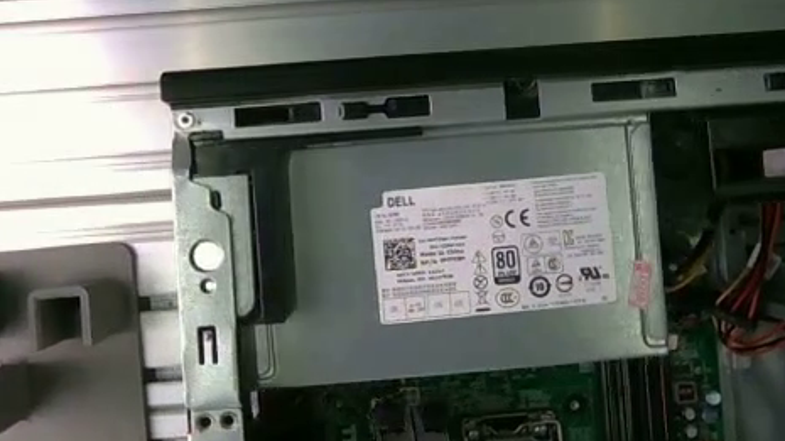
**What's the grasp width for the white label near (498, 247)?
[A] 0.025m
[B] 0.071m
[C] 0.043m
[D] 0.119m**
[C] 0.043m

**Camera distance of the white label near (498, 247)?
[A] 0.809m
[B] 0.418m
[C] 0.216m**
[C] 0.216m

